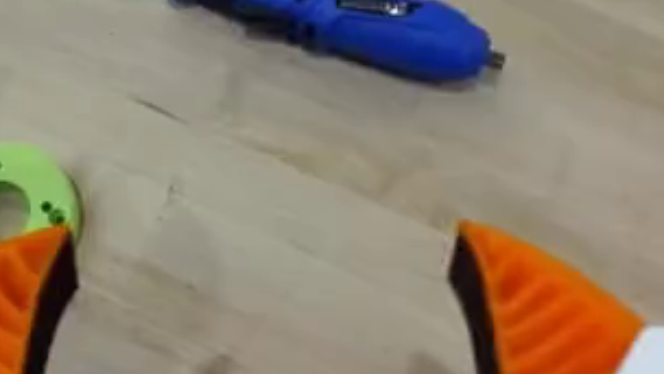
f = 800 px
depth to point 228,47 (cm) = 51.5
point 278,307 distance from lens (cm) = 46.8
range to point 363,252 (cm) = 48.5
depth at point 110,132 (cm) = 48.7
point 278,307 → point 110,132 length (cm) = 15.1
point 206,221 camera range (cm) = 47.7
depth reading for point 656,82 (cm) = 54.6
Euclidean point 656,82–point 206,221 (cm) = 30.5
